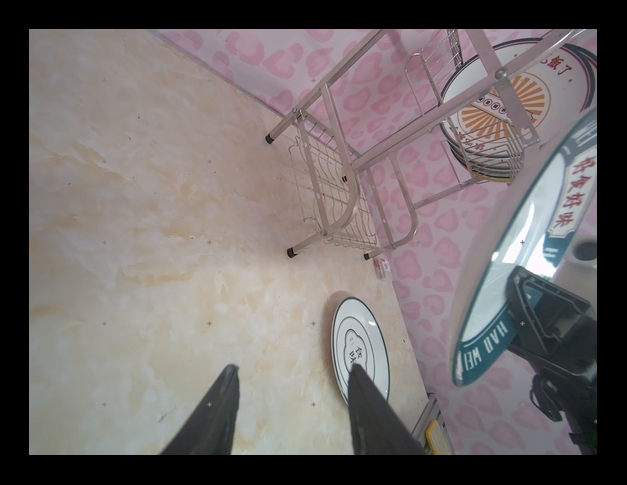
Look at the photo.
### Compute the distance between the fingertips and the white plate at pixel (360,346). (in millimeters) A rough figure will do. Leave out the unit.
438

